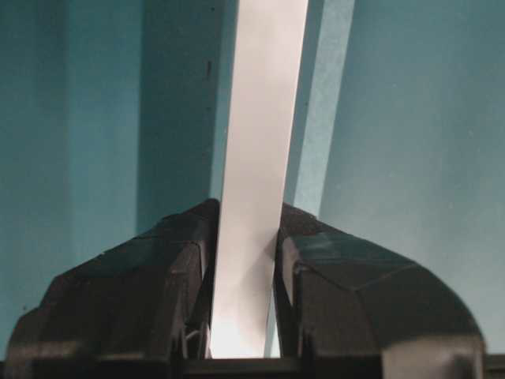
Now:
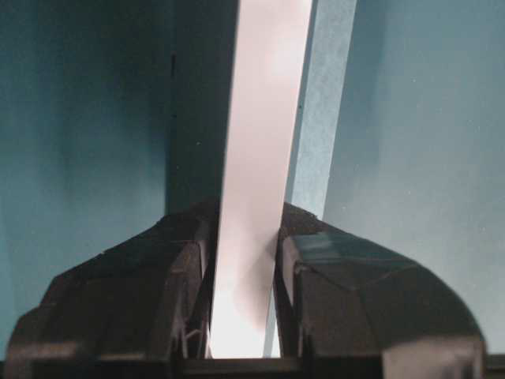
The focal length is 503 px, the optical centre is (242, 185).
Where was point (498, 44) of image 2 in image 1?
[460, 57]
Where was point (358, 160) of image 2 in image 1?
[351, 148]
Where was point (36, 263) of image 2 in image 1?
[87, 228]
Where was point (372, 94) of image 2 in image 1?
[362, 94]
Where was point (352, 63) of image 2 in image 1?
[346, 70]
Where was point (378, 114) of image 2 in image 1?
[366, 111]
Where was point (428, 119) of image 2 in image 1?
[406, 116]
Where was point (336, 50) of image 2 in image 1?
[334, 60]
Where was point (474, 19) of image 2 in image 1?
[441, 37]
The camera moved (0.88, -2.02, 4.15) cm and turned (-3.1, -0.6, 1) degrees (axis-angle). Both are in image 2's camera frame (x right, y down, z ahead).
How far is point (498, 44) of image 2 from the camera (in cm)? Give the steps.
In image 1: (460, 57)
Lens distortion: small
With the camera's turn undone = (460, 57) rotated by (3.1, 0.6, -1) degrees = (467, 23)
Shift in x = 467 - 498 = -31 px
Pixels from centre = 467 - 242 = 225 px
Depth = (focal length · move right - pixels from centre · move ahead) / shift = (503 · 0.88 - 225 · 4.15) / (-31) = (442.64 - 933.75) / (-31) = -491.11 / (-31) = 15.8 cm
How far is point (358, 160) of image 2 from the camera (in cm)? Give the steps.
In image 1: (351, 148)
Lens distortion: small
With the camera's turn undone = (351, 148) rotated by (3.1, 0.6, -1) degrees = (356, 118)
Shift in y = 118 - 160 = -42 px
Pixels from centre = 118 - 185 = -67 px
Depth = (focal length · move down - pixels from centre · move ahead) / shift = (503 · (-2.02) - (-67) · 4.15) / (-42) = (-1016.06 - (-278.05)) / (-42) = -738.01 / (-42) = 17.6 cm
